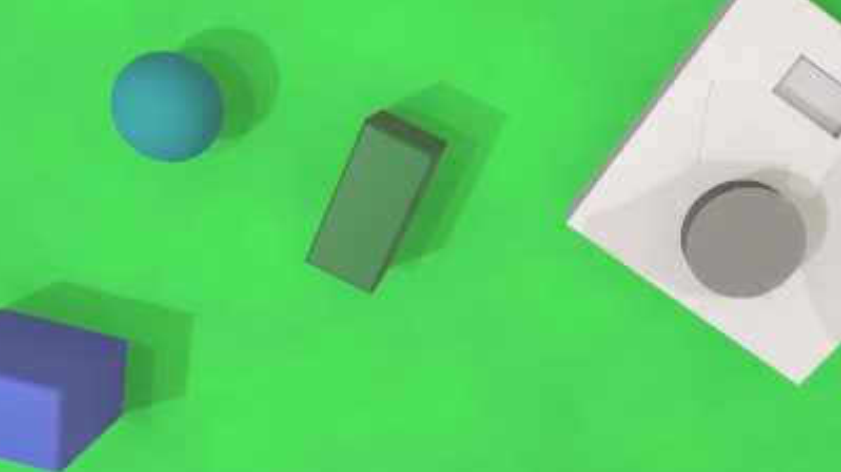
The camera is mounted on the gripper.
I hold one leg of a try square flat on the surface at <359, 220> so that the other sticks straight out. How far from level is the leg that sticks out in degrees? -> 90°
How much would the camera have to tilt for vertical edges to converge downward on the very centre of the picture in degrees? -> 18°
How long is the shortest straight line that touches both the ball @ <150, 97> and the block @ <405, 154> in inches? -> 2.0 inches
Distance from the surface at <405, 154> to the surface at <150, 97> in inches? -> 3.5 inches
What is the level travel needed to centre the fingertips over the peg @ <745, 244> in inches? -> 3.7 inches
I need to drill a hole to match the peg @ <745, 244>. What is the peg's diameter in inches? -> 1.5 inches
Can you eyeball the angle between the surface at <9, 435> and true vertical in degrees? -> 90°
